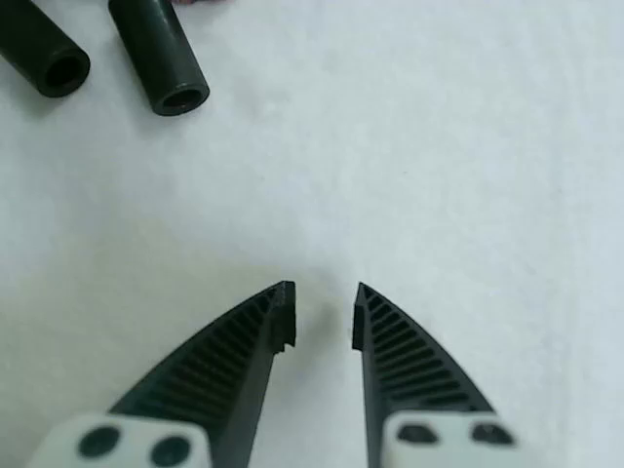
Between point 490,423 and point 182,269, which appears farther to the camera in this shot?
point 182,269

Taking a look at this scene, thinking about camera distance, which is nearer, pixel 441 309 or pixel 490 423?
pixel 490 423

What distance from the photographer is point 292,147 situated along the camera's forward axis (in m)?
0.138

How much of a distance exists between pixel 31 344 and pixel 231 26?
0.115 meters

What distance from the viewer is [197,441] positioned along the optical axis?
7.2cm

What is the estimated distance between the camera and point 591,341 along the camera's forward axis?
134 mm

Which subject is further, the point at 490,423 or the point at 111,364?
the point at 111,364

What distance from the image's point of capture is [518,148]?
0.458 feet

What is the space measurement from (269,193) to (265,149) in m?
0.014

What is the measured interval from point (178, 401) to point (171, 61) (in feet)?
0.306

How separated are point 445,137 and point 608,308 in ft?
0.238

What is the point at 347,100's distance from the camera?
0.140m

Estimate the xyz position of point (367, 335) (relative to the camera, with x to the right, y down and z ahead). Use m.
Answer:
(0.011, 0.025, 0.108)

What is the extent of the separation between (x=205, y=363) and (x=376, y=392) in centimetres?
3.7

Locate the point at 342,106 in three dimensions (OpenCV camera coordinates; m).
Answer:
(0.007, -0.040, 0.139)

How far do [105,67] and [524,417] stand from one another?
0.168m

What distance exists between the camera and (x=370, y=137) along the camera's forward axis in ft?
0.455

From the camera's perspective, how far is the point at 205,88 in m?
0.133

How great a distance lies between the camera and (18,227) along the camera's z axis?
0.135m

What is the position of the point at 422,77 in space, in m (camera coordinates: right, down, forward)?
(0.032, -0.050, 0.141)

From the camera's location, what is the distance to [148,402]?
0.278 feet
